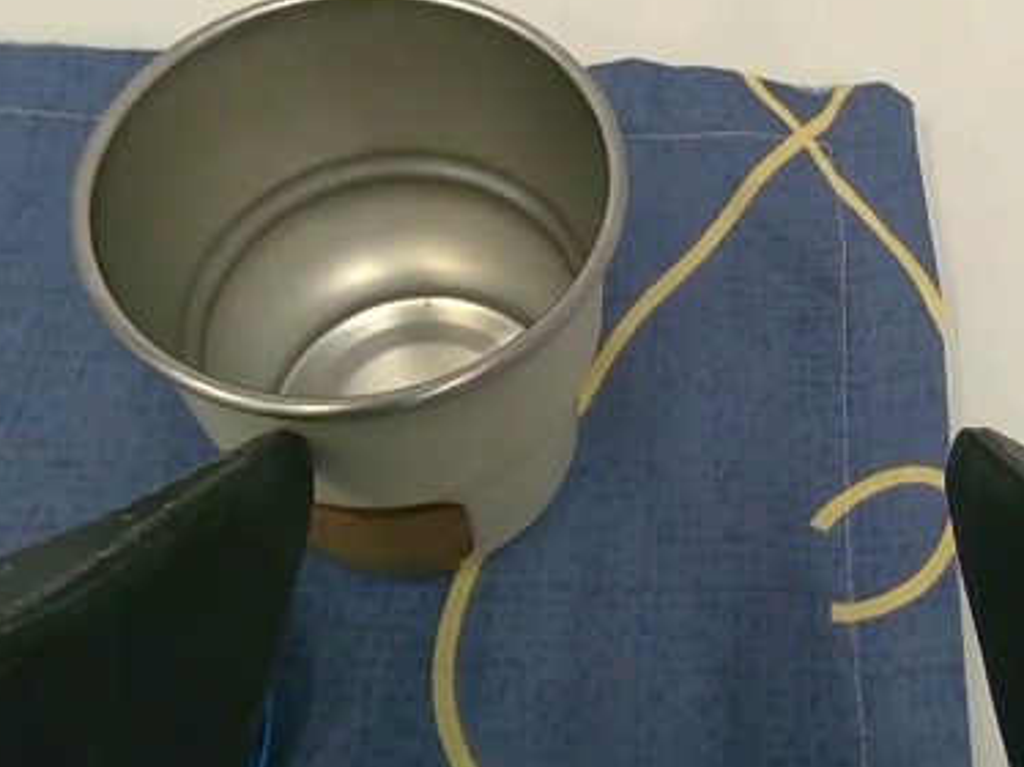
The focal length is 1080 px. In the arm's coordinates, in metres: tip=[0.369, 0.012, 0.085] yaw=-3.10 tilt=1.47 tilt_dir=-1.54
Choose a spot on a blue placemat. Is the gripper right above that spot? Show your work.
Blue placemat: pixel (740, 691)
Going straight down, the gripper lands at: (613, 618)
Offset right in the image ≈ 0.024 m
Offset up in the image ≈ -0.013 m
Image right, in the arm's axes = (cos(yaw), sin(yaw)) = (cos(-3.10), sin(-3.10)) = (-0.999, -0.042)
Image up, in the arm's axes = (-sin(yaw), cos(yaw)) = (0.042, -0.999)
Move = offset right × image right + offset up × image up = 0.024 × (-0.999, -0.042) + (-0.013) × (0.042, -0.999) = (-0.025, 0.012) m
Target = tip + move = (0.369, 0.012) + (-0.025, 0.012) = (0.344, 0.024) m
Distance to move = √((-0.025)² + 0.012²) = 0.028 m
Lined up (within 0.02 m)? 0.028 ≥ 0.02, so no
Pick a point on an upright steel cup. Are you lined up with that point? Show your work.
Upright steel cup: pixel (360, 236)
Going straight down, the gripper lands at: (613, 618)
Offset right in the image ≈ -0.048 m
Offset up in the image ≈ 0.055 m
Image right, in the arm's axes = (cos(yaw), sin(yaw)) = (cos(-3.10), sin(-3.10)) = (-0.999, -0.042)
Image up, in the arm's axes = (-sin(yaw), cos(yaw)) = (0.042, -0.999)
Move = offset right × image right + offset up × image up = -0.048 × (-0.999, -0.042) + 0.055 × (0.042, -0.999) = (0.050, -0.053) m
Target = tip + move = (0.369, 0.012) + (0.050, -0.053) = (0.419, -0.041) m
Distance to move = √(0.050² + (-0.053)²) = 0.073 m
Lined up (within 0.02 m)? 0.073 ≥ 0.02, so no
